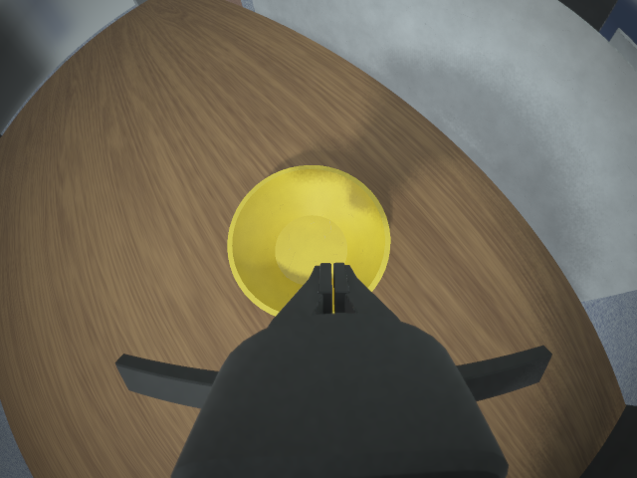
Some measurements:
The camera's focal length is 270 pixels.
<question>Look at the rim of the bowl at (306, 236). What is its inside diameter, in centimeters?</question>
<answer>12.2cm.</answer>
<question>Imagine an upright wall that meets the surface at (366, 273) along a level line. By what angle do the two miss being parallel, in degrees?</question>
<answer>35°.</answer>
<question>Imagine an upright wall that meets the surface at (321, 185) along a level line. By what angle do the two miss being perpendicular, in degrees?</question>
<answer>54°.</answer>
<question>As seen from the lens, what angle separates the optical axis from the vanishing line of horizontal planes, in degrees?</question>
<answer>72°.</answer>
